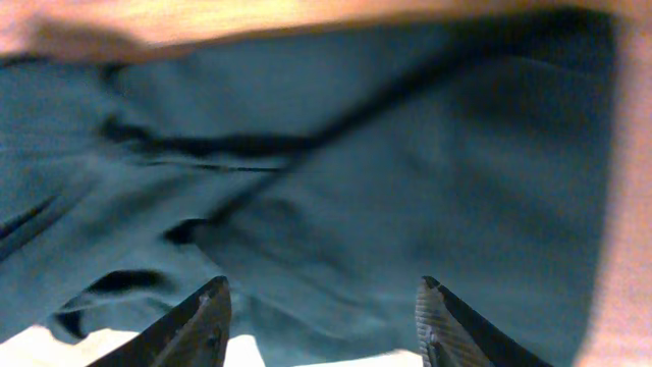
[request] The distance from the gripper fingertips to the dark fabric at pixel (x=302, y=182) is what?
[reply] The fingertips are 9.5 centimetres from the dark fabric.
